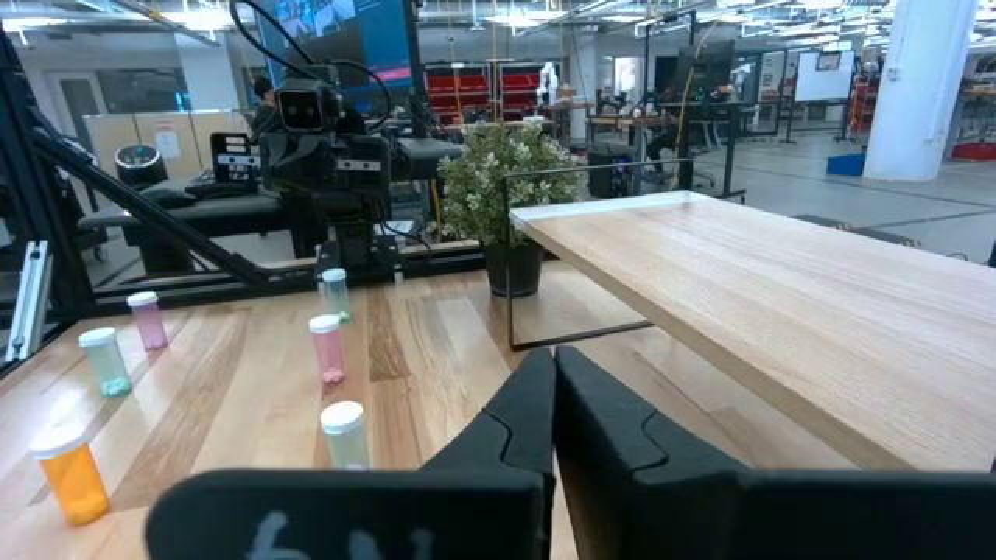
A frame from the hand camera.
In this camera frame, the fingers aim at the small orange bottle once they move down.
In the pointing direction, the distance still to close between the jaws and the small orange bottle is 0.163 metres.
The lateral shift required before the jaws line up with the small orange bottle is 0.293 metres left.
